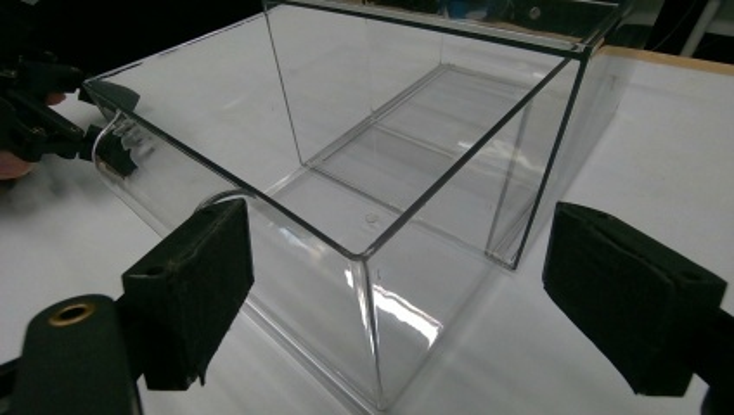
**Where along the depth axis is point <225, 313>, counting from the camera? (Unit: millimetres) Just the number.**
81

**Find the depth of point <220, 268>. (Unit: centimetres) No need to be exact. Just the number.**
8

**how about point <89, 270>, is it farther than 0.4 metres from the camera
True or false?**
false

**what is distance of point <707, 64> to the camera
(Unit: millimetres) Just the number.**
341

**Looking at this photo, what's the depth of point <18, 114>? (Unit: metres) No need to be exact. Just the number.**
0.22

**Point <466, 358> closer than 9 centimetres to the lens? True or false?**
false

